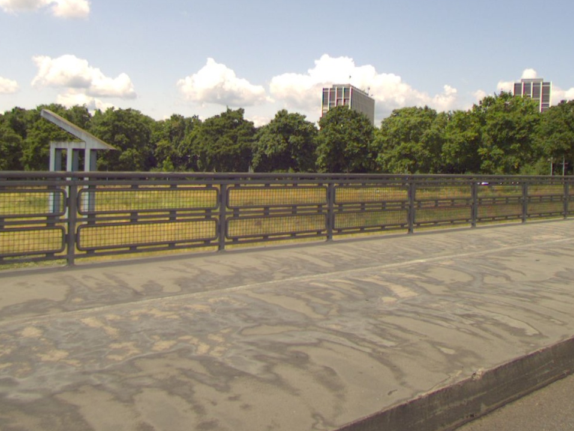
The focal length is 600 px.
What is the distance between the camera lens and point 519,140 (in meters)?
76.8

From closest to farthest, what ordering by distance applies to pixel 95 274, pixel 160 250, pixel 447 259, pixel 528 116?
pixel 160 250 < pixel 447 259 < pixel 95 274 < pixel 528 116

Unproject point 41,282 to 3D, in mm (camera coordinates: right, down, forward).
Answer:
(-15484, 4062, 36609)

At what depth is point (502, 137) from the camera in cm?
7682

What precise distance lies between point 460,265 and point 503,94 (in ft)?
257

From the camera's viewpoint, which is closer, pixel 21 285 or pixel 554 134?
pixel 21 285

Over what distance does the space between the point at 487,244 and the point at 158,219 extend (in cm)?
549

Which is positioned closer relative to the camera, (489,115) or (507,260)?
(507,260)

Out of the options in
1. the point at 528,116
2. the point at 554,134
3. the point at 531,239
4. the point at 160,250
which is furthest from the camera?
the point at 528,116

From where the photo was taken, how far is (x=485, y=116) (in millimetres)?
81286

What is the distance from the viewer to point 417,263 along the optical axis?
26.0 feet

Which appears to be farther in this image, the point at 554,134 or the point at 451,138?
the point at 451,138

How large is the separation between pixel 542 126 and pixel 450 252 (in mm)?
71995

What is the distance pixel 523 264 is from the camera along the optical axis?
818cm

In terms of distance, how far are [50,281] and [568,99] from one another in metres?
63.0

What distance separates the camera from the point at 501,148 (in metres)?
77.4

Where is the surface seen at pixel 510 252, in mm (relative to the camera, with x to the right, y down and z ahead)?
(3296, 505, 9323)

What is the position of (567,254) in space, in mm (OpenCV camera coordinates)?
(4104, 530, 9295)

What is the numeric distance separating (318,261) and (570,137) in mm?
70055

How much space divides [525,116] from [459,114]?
7892 millimetres

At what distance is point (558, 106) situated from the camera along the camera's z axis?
73725 millimetres

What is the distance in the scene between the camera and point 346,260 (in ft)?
25.5

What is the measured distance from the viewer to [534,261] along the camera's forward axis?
8.54 m
